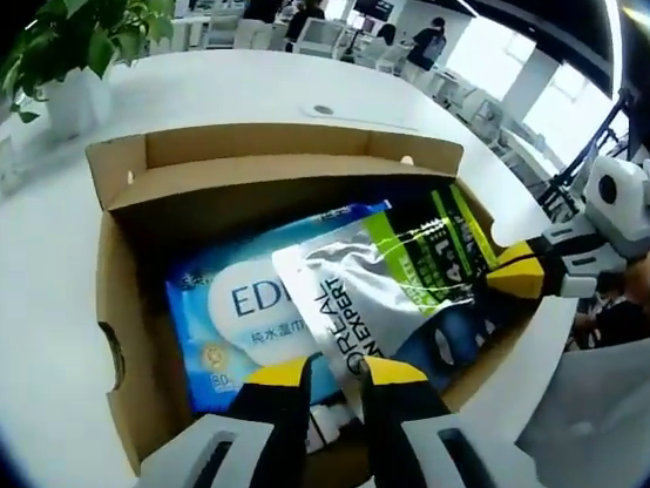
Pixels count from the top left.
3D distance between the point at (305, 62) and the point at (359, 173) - 76 centimetres
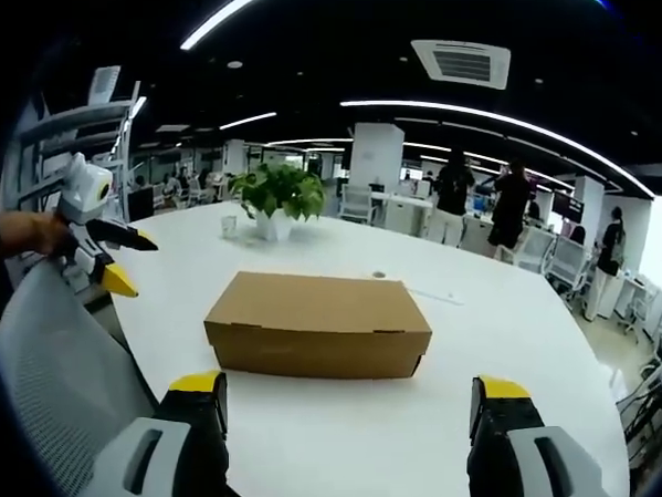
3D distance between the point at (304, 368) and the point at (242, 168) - 662 centimetres
